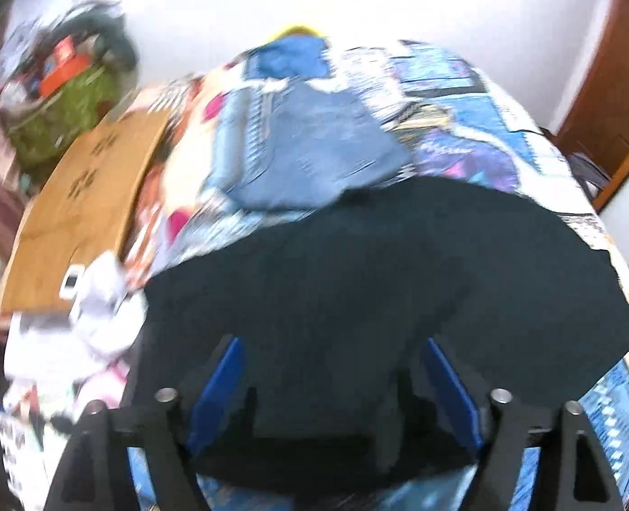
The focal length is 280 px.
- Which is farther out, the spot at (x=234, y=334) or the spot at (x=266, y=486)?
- the spot at (x=234, y=334)
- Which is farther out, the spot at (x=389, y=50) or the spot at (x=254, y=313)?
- the spot at (x=389, y=50)
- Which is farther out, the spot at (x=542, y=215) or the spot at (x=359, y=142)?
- the spot at (x=359, y=142)
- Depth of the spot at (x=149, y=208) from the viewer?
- 40.9 cm
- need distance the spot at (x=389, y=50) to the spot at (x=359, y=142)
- 40.7 cm
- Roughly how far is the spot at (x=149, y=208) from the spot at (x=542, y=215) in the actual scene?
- 55.1 cm
